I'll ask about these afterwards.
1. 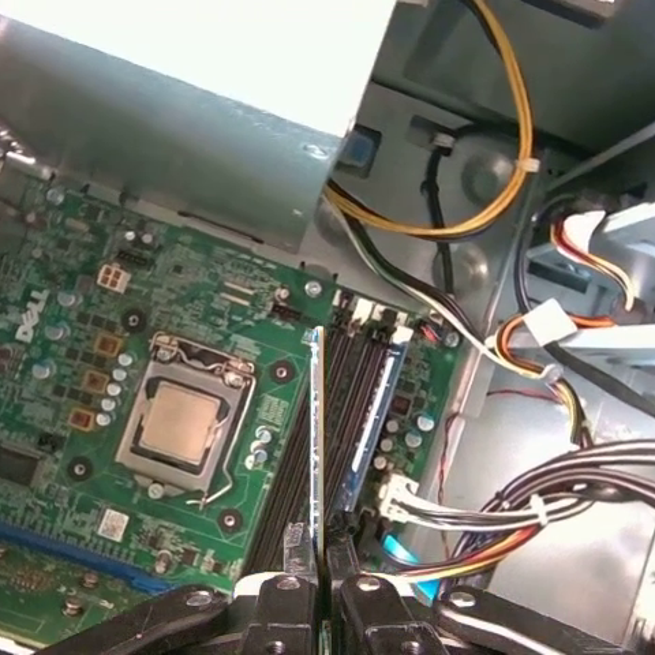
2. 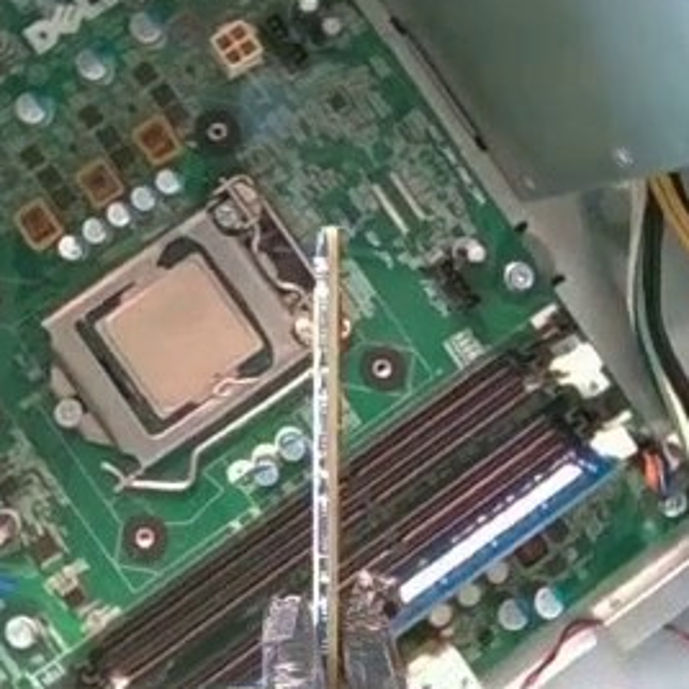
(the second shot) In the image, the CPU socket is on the left.
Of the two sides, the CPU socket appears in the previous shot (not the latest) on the left.
